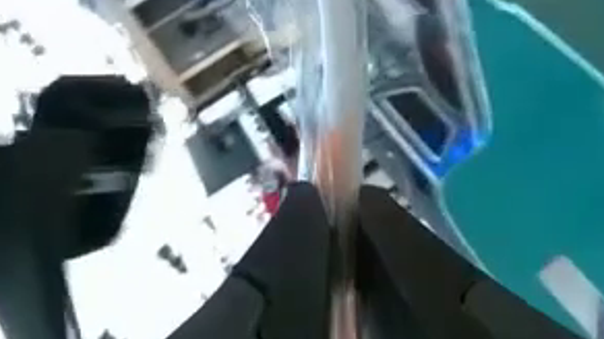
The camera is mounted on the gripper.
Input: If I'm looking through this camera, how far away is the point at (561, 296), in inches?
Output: 15.2
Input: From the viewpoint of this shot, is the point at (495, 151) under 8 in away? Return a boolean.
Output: false
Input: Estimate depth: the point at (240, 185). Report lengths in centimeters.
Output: 389.5
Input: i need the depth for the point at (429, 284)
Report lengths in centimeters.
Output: 7.1
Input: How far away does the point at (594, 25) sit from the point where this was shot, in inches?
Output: 5.8
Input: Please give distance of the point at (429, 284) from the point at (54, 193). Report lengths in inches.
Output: 5.2
